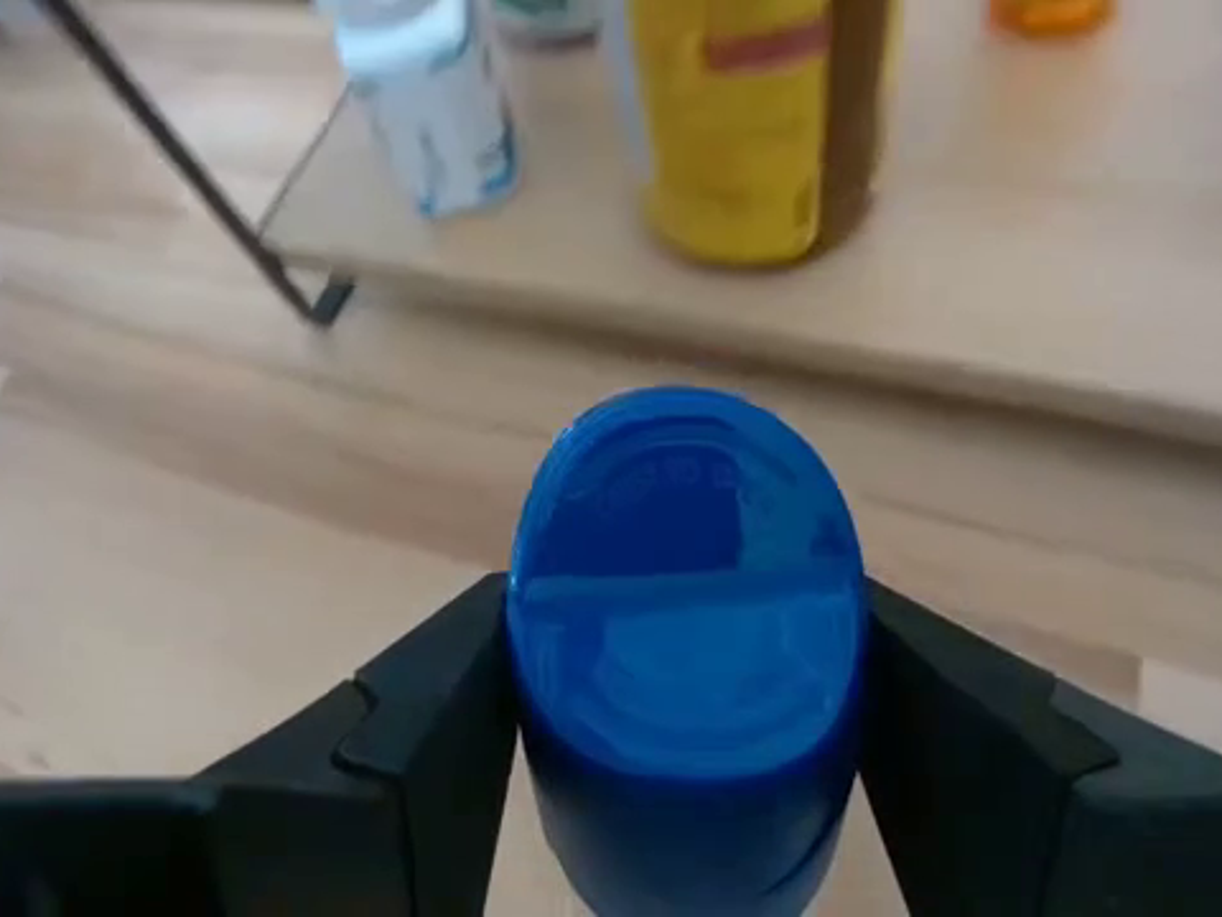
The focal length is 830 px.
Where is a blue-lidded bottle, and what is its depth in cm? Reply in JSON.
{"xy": [683, 599], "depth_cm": 9.0}
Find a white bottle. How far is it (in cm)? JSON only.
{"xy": [413, 47], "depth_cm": 21.8}
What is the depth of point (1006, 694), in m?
0.07
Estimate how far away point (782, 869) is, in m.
0.09
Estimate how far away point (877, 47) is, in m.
0.18
